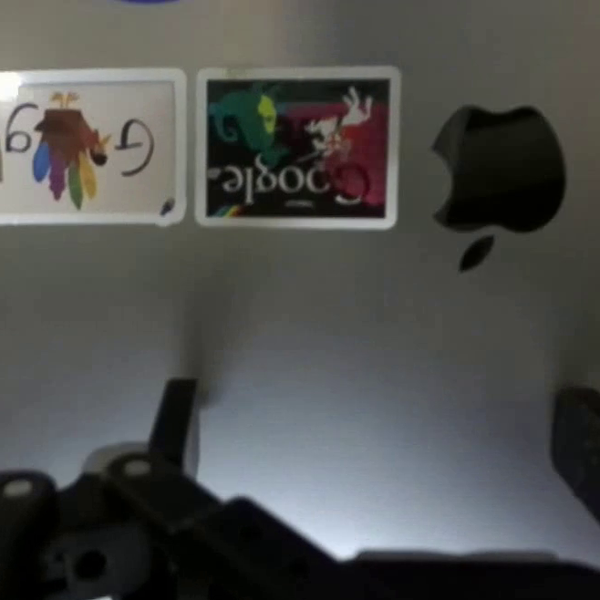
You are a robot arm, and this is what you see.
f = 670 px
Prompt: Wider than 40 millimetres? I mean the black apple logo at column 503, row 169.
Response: no

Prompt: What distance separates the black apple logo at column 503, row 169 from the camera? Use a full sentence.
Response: From the lens, the black apple logo at column 503, row 169 is about 154 millimetres away.

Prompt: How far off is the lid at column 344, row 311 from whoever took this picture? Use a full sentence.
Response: Looking through the camera, the lid at column 344, row 311 is about 163 millimetres away.

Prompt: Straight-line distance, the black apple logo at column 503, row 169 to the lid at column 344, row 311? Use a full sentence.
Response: The distance of the black apple logo at column 503, row 169 from the lid at column 344, row 311 is about 49 millimetres.

